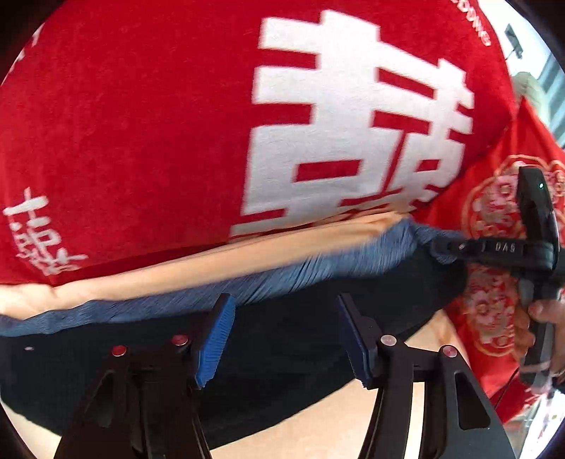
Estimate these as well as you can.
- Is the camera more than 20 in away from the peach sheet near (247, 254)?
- No.
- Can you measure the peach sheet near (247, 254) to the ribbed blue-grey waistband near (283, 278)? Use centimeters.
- Somewhere around 4.8 cm.
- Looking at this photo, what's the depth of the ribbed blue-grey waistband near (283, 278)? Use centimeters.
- I'd estimate 21.5 cm.
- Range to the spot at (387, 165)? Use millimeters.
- Close to 211 mm.
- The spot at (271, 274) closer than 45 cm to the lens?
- Yes.
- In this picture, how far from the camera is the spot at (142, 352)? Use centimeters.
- Its depth is about 6.5 cm.
